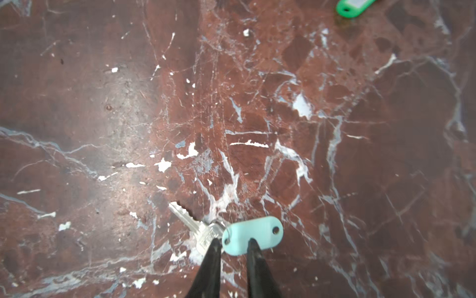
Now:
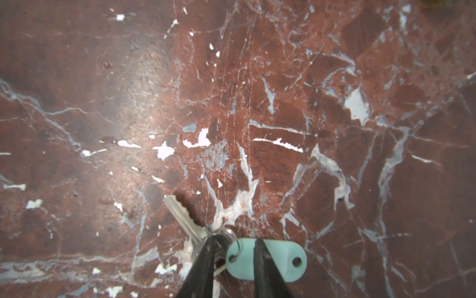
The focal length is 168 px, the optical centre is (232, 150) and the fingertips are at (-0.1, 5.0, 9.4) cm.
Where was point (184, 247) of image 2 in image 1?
[190, 236]
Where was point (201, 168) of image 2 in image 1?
[194, 173]
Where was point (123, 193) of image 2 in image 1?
[135, 203]
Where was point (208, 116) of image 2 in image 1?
[193, 133]
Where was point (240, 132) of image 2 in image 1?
[219, 141]
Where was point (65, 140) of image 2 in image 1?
[83, 171]
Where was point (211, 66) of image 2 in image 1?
[190, 95]
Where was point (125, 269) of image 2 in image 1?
[146, 263]
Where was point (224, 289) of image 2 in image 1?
[225, 262]
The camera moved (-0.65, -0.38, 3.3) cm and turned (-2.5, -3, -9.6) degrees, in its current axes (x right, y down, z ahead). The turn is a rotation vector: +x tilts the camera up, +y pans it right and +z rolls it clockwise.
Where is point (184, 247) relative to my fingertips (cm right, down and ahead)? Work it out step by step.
Match in image 1: (190, 236)
Lens distortion: small
Without the rotation = (190, 236) rotated by (2.5, 3, 9.6) degrees = (187, 219)
Disparity in y = 219 - 247 = -28 px
Pixels from centre = 219 - 150 = 69 px
Depth = (focal length * move down - pixels from centre * move ahead) / disparity = (168 * (-0.38) - 69 * 3.3) / (-28) = (-63.84 - 227.7) / (-28) = -291.54 / (-28) = 10.4 cm
Right of the camera ≈ -3.0 cm
Down from the camera ≈ 5.7 cm
From the fingertips = (right, down, depth) - fingertips = (-3.0, 5.7, 10.4) - (-0.1, 5.0, 9.4) = (-2.9, 0.7, 1.0) cm
Would the fingertips close on that exact spot? maybe
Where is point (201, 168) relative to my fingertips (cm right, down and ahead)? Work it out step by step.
Match in image 1: (194, 173)
Lens distortion: small
Without the rotation = (194, 173) rotated by (2.5, 3, 9.6) degrees = (201, 160)
Disparity in y = 160 - 168 = -8 px, too small to triangulate
Depth by eye ≈ 10.3 cm
Right of the camera = (x - centre x) * depth / focal length = (201 - 232) * 10.3 / 168 = -1.9 cm
Down from the camera = (y - centre y) * depth / focal length = (168 - 150) * 10.3 / 168 = 1.1 cm
From the fingertips = (right, down, depth) - fingertips = (-1.9, 1.1, 10.3) - (-0.1, 5.0, 9.4) = (-1.8, -3.9, 0.9) cm
Would the fingertips close on that exact spot? no
